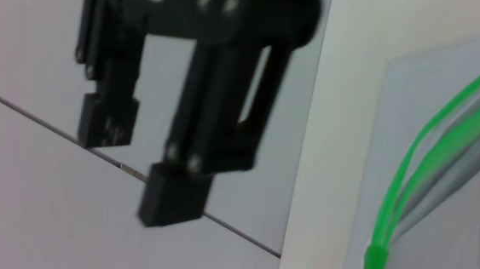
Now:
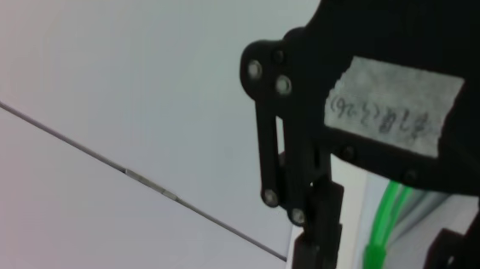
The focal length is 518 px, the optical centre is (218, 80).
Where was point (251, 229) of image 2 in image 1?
[245, 225]
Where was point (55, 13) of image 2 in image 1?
[52, 6]
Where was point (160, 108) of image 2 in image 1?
[156, 103]
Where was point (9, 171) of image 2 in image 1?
[4, 164]
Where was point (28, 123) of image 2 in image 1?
[23, 116]
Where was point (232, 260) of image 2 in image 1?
[226, 256]
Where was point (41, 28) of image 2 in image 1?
[37, 21]
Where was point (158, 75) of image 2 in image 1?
[154, 70]
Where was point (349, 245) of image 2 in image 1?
[343, 242]
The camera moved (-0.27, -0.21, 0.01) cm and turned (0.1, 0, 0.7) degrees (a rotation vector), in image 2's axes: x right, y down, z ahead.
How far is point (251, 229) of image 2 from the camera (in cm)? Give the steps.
In image 1: (245, 225)
Lens distortion: small
Without the rotation = (245, 225) rotated by (-0.1, 0, -0.7) degrees = (247, 226)
Disparity in x = 247 - 251 = -4 px, too small to triangulate
Depth by eye: about 42.4 cm
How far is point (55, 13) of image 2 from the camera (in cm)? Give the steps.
In image 1: (52, 6)
Lens distortion: small
Without the rotation = (52, 6) rotated by (-0.1, 0, -0.7) degrees = (51, 9)
Disparity in x = 51 - 55 = -4 px, too small to triangulate
Depth by eye: about 36.7 cm
